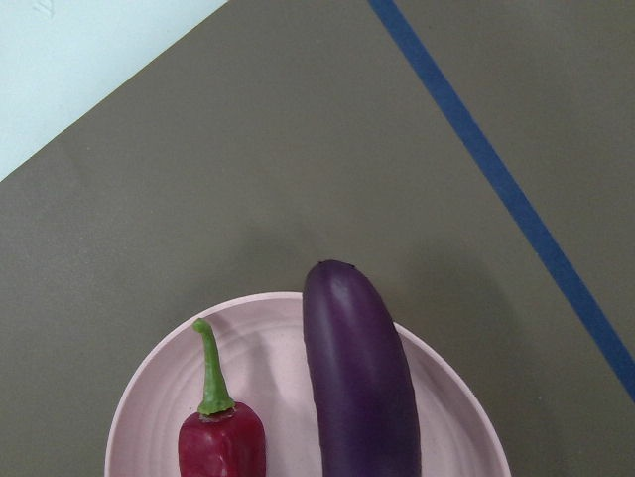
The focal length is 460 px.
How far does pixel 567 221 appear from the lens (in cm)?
21.6

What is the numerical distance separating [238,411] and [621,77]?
240 millimetres

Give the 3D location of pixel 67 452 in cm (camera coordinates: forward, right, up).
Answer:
(27.6, -15.0, -12.8)

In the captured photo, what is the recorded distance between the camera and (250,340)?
24.5cm

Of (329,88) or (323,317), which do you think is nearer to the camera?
(323,317)

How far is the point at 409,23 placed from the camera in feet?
0.75

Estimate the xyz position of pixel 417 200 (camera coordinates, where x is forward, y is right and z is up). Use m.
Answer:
(0.230, 0.050, 0.020)

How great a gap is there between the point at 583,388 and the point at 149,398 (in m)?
0.21

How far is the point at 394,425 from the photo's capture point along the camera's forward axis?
18.2 cm

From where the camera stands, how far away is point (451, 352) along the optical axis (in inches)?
8.92

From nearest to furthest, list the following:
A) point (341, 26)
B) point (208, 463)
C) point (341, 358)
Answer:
point (341, 358)
point (208, 463)
point (341, 26)

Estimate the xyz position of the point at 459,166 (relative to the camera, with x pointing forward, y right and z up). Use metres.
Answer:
(0.226, 0.070, 0.036)

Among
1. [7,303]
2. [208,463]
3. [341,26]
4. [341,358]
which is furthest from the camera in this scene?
[7,303]

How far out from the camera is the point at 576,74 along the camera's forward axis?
0.701ft

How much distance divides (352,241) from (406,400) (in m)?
0.08

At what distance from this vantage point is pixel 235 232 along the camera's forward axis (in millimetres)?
251

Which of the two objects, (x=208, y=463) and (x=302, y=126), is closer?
(x=208, y=463)

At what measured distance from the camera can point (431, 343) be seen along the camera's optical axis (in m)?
0.23

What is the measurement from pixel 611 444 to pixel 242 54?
0.27 m

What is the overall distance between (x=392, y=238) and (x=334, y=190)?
39 millimetres

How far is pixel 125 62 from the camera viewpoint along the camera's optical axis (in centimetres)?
27.1

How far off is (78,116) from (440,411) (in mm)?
263
